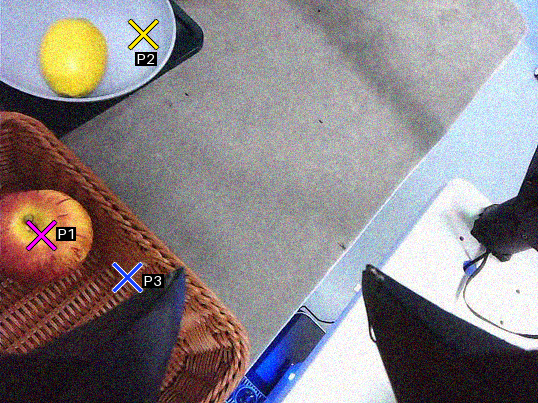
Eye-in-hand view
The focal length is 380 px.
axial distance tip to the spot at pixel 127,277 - 0.178 metres
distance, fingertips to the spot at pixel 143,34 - 0.416 metres
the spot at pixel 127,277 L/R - Left
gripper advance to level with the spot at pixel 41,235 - 0.134 metres
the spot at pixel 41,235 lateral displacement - 0.167 metres to the left
